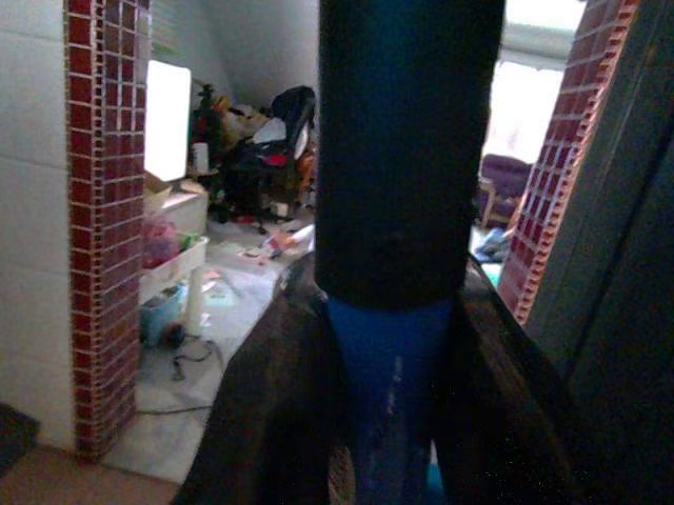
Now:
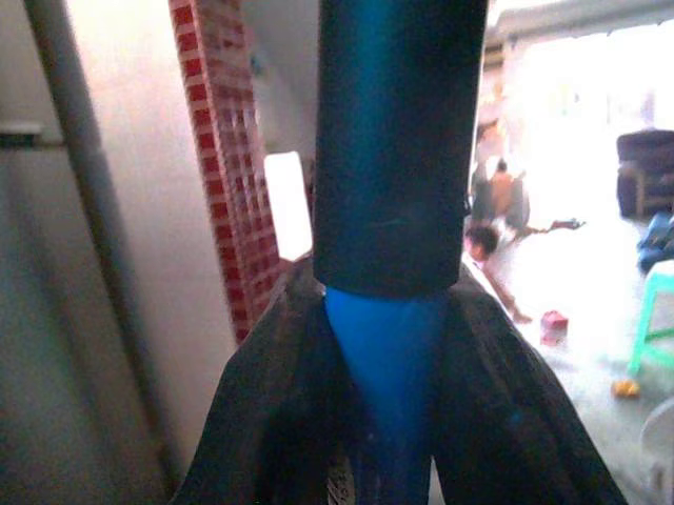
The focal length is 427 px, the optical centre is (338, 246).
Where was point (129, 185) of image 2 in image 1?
out of view
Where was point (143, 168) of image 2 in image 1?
out of view
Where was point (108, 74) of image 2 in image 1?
out of view
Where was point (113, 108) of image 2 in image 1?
out of view
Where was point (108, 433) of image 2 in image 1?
out of view
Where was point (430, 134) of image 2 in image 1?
on the gripper
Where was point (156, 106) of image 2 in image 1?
out of view
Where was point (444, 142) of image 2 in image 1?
on the gripper
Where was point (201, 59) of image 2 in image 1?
out of view
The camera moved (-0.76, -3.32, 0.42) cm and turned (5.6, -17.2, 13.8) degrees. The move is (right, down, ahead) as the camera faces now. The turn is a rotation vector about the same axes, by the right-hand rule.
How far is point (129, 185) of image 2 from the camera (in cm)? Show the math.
Same point in image 1: out of view, so can't triangulate
Depth ~ 101.7 cm
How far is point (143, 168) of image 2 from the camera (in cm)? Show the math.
Same point in image 1: out of view, so can't triangulate
Depth ~ 99.3 cm
